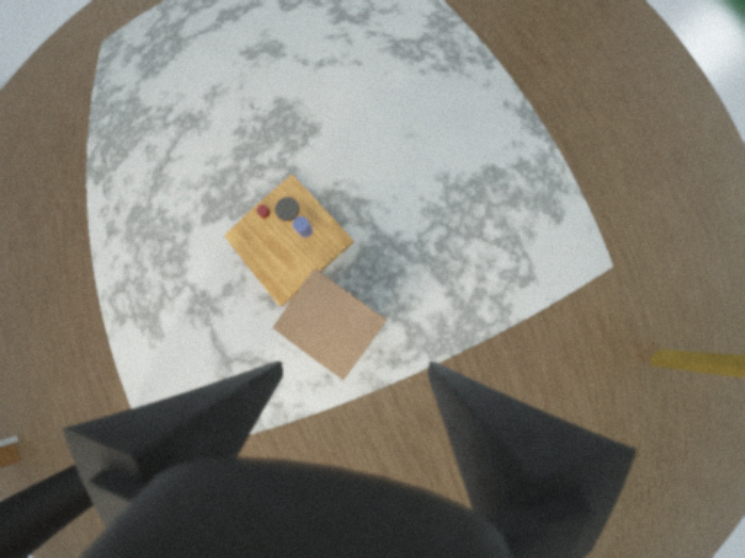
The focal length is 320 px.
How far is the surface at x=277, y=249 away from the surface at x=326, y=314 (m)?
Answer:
0.187
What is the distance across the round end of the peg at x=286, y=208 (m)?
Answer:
0.035
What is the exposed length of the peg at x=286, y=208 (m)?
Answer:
0.009
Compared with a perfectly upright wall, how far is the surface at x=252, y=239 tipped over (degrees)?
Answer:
90
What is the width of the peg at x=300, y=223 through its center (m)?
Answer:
0.020
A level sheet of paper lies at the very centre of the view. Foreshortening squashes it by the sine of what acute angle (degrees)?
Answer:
84
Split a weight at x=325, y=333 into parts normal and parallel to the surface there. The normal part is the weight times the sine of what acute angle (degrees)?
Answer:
90
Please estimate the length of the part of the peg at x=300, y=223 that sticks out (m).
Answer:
0.035
